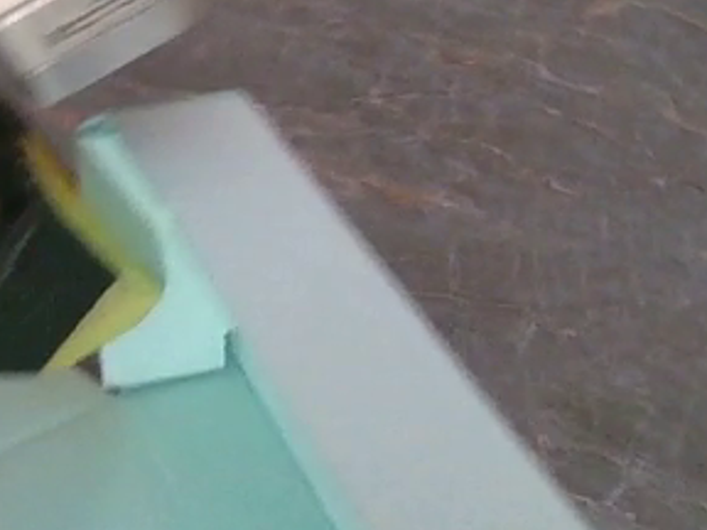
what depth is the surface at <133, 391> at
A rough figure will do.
Its depth is about 30 cm.

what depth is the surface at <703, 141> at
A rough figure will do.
Its depth is about 42 cm.

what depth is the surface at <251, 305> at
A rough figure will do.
Its depth is about 19 cm.

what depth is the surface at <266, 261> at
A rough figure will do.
Its depth is about 20 cm.

